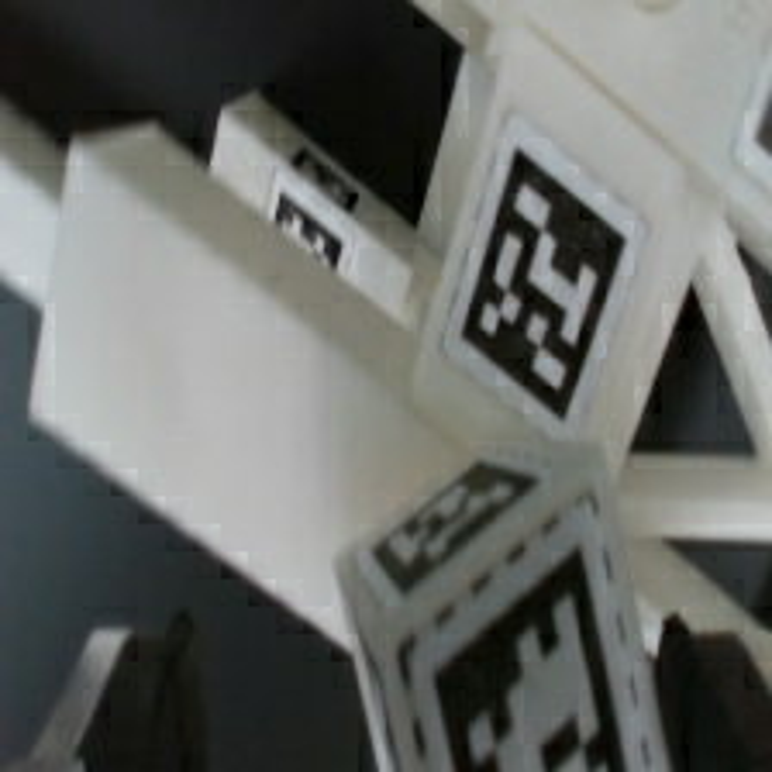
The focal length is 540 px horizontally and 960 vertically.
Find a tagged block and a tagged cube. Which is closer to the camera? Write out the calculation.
Tagged block: pixel (566, 273), depth ≈ 8.4 cm
Tagged cube: pixel (494, 625), depth ≈ 5.8 cm
Depths: 5.8 < 8.4
Answer: tagged cube
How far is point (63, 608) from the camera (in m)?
0.213
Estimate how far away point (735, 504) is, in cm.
9.8
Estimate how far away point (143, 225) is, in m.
0.085
